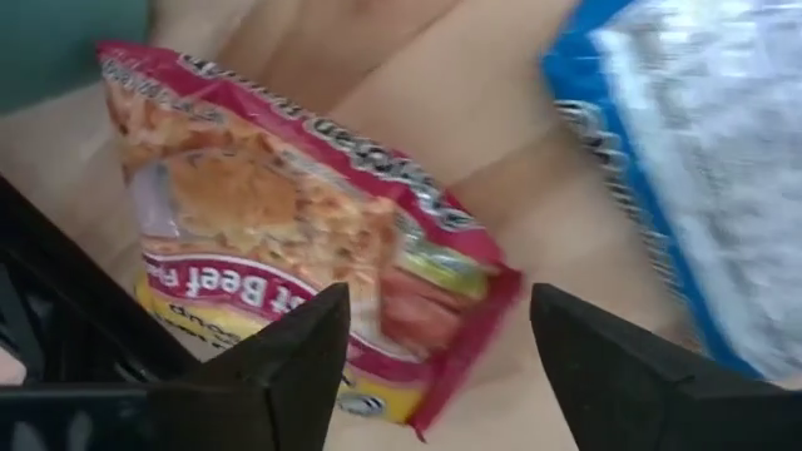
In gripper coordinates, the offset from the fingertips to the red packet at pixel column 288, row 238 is 0.043m to the left, 0.013m up and 0.011m forward.
